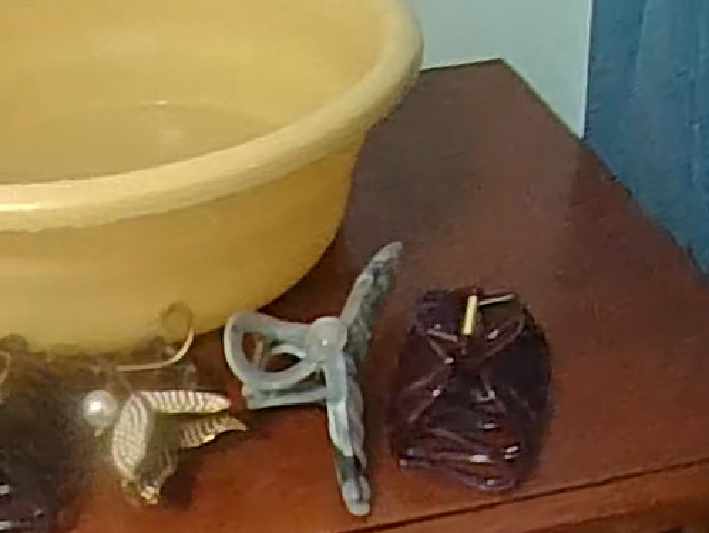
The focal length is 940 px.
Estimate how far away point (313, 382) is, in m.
0.365
